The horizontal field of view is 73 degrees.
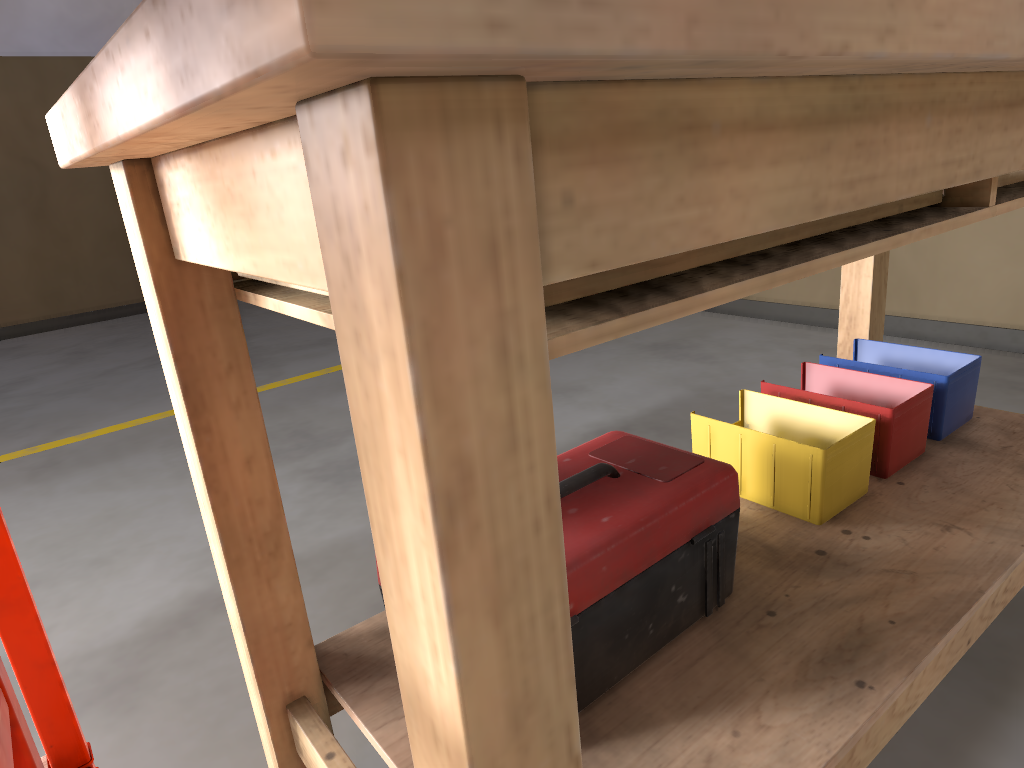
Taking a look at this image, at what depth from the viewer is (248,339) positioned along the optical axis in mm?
3756

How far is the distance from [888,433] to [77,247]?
5.06 m

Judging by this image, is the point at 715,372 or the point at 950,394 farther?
the point at 715,372

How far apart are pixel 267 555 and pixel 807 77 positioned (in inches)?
26.12

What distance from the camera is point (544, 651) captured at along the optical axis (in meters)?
0.34

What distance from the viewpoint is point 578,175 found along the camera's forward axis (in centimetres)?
32.6

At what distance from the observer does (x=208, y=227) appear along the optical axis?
20.37 inches

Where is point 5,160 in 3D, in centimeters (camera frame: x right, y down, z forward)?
(-315.1, -139.1, 429.0)

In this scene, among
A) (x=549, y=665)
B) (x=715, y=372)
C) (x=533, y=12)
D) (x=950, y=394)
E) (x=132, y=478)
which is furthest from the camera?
(x=715, y=372)

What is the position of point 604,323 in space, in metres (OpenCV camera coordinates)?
(0.053, -0.035, 0.395)

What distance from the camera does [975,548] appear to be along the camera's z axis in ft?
3.02

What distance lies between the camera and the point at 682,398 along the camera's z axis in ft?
7.41

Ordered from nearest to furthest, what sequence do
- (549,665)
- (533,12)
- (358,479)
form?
(533,12), (549,665), (358,479)

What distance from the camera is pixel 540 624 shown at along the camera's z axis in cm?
33.6

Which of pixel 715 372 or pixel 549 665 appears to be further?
pixel 715 372

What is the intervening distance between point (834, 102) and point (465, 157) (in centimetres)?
30.9

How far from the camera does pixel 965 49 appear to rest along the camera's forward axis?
0.42 meters

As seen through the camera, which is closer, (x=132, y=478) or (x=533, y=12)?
(x=533, y=12)

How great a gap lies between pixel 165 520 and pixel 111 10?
4235 mm

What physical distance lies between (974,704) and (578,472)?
68.7cm

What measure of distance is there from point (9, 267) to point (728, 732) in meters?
5.17

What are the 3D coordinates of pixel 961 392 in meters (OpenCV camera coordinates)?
(0.810, 0.015, 1.243)

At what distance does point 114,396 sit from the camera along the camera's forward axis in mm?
2934
